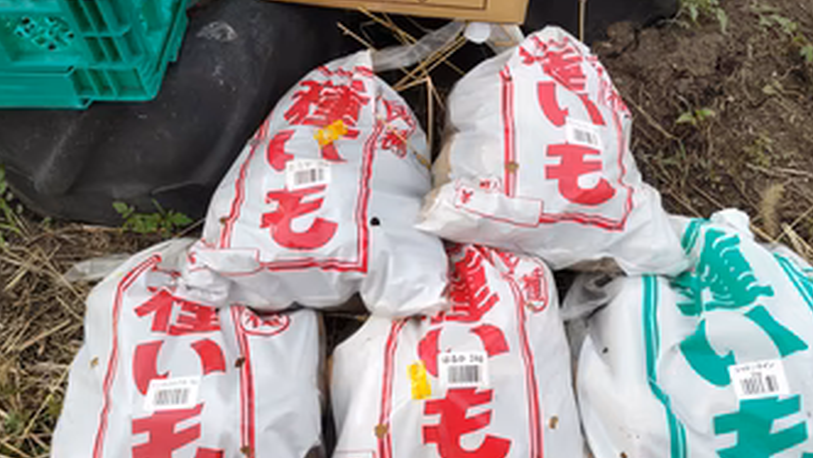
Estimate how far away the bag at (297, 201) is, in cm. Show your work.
Opposite edges: (181, 271), (447, 271)
Real span ≈ 28.6 cm
Span in pixels = 447 - 181 = 266 px
Focal length ≈ 730 px
Distance = focal length · real span / span in pixels = 730 · 28.6 / 266 = 78.5 cm
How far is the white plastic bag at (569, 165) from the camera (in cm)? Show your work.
Opposite edges: (418, 226), (675, 226)
Real span ≈ 28.3 cm
Span in pixels = 675 - 418 = 257 px
Distance = focal length · real span / span in pixels = 730 · 28.3 / 257 = 80.4 cm
